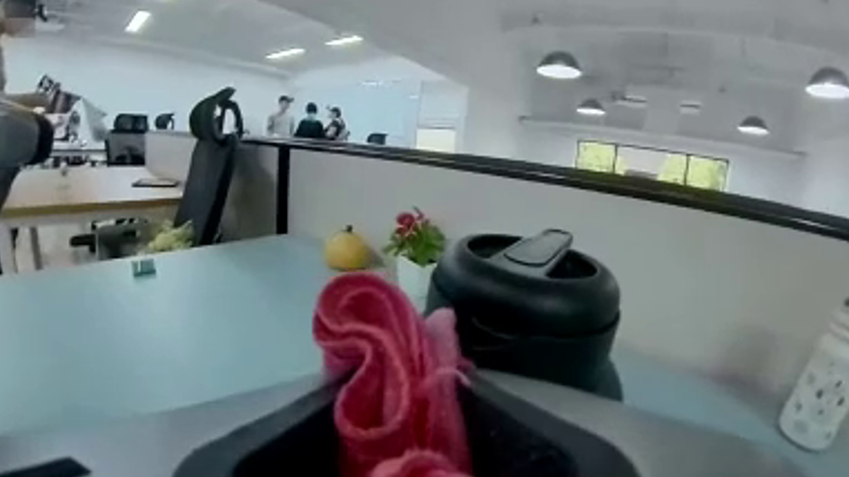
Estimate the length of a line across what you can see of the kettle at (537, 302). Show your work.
True size ≈ 8.4 cm
Edge pixels: (433, 278), (618, 322)
Size in pixels = √((618 - 433)² + (322 - 278)²) = 190 px
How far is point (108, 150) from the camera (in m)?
2.288
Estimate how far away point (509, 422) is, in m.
0.070
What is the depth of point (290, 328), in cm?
44.6
